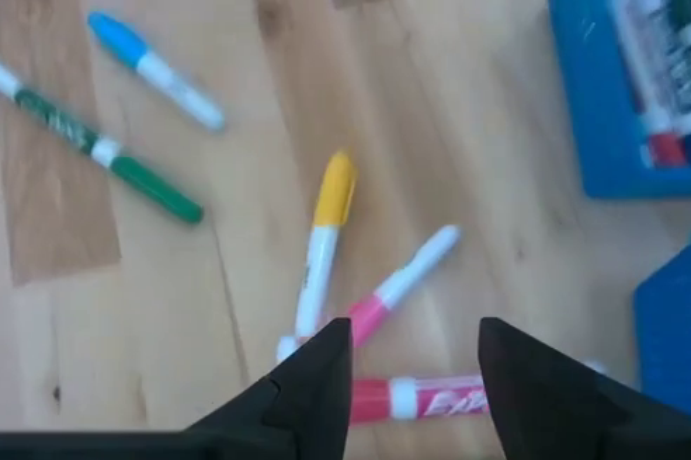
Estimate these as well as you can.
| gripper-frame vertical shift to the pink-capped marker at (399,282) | down: 0.03 m |
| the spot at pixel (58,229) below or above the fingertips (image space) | above |
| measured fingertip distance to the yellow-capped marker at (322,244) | 0.11 m |
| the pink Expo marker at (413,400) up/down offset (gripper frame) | down: 0.06 m |
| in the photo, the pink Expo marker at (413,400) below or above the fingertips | below |
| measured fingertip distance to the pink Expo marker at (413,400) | 0.09 m |
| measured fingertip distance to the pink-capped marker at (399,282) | 0.10 m |
